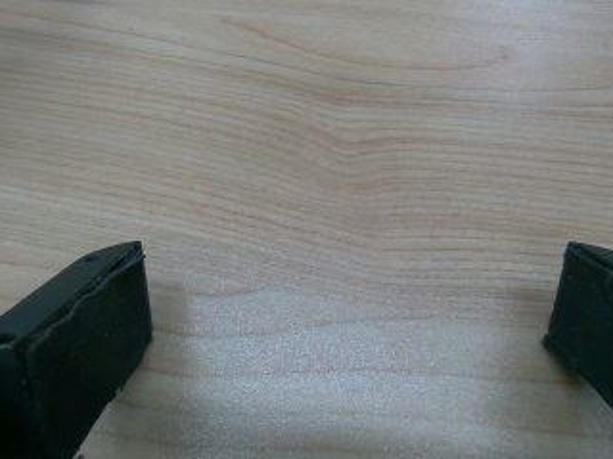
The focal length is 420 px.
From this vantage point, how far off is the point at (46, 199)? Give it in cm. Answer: About 11.3 centimeters
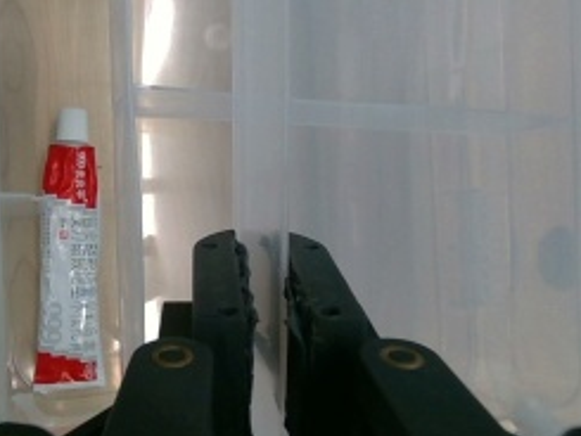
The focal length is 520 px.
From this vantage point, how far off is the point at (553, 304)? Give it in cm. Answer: About 27.3 centimeters
